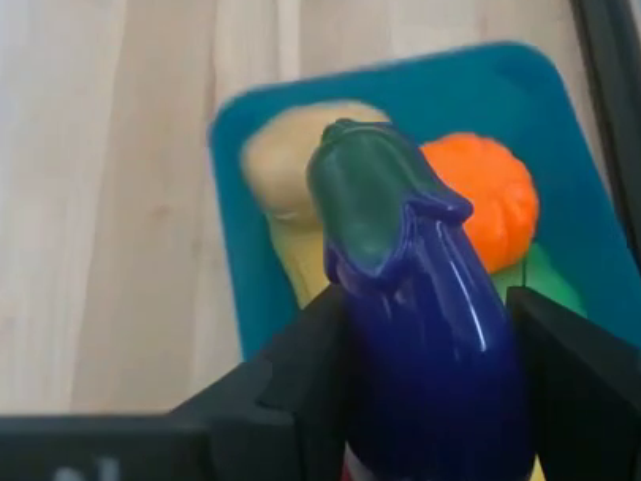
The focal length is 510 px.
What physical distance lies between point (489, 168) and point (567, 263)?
55 mm

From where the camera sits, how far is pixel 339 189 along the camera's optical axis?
0.291 ft

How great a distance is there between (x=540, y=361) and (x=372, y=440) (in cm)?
3.1

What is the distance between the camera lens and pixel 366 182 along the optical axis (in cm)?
8.7

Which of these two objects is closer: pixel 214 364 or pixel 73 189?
pixel 214 364

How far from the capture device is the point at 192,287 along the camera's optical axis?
23.4 centimetres

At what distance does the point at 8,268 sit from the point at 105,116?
0.273 feet

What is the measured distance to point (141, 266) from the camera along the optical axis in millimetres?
239

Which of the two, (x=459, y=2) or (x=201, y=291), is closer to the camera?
(x=201, y=291)

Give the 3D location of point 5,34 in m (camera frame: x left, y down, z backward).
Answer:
(0.165, -0.109, -0.284)

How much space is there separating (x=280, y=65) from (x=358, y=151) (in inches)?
7.60

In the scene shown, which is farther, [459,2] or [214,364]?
[459,2]

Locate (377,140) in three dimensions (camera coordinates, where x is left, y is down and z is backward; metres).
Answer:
(-0.010, -0.017, -0.089)

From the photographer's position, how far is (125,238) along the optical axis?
24.4cm

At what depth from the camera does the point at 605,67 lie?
0.774ft

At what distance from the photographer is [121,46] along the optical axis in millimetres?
276

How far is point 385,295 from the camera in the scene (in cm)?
8.3
